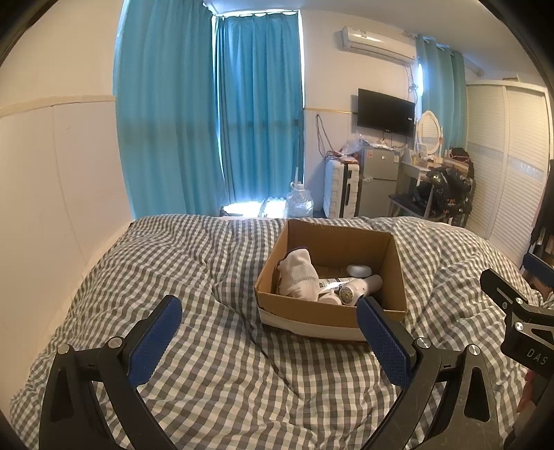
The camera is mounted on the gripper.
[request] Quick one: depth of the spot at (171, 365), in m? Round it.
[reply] 0.21 m
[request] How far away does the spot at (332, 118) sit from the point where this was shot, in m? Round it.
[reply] 1.94 m
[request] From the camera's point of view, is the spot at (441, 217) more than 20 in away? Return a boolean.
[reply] true
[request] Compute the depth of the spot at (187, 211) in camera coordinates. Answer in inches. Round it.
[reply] 61 in
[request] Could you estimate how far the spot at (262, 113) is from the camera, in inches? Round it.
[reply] 80 in
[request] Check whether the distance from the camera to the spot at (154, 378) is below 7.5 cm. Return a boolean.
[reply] false
